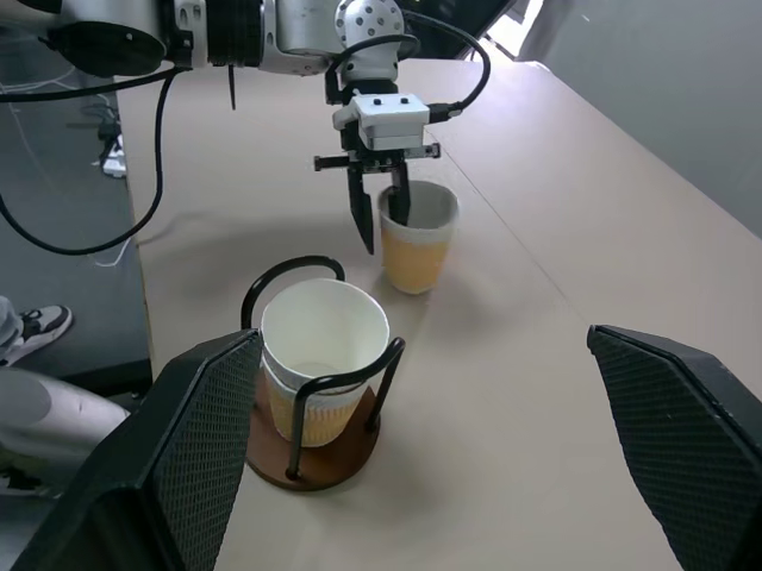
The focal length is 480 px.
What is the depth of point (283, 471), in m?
0.312
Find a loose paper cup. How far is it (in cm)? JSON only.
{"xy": [417, 236], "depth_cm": 39.4}
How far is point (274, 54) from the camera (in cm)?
35.8
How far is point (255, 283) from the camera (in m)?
0.266
